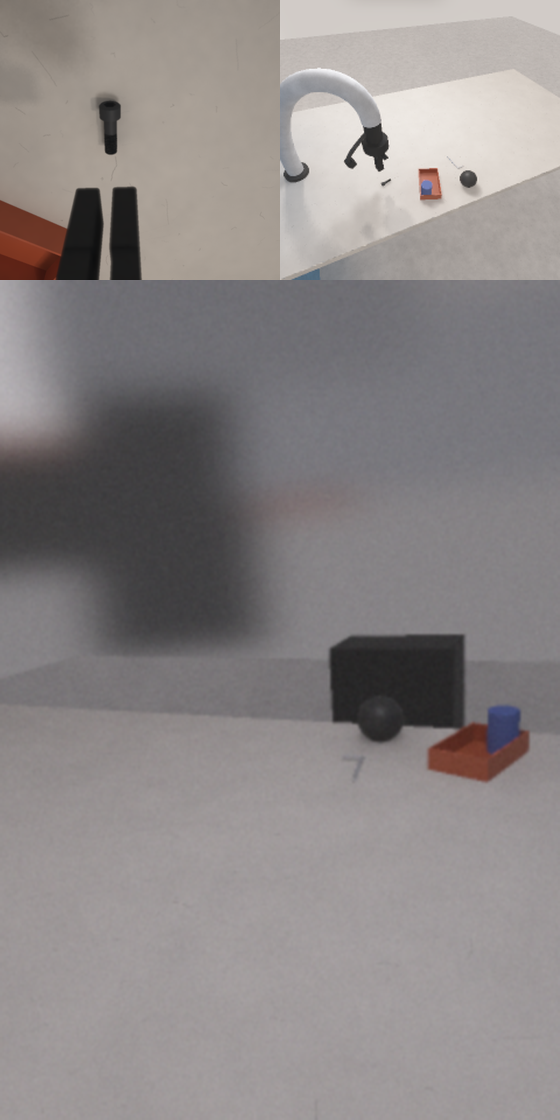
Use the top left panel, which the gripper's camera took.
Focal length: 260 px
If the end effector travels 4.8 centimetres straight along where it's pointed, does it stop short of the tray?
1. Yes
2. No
1
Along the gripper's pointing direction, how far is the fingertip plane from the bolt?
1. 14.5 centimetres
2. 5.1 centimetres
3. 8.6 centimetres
3
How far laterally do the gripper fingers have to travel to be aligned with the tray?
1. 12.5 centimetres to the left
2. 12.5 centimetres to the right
1
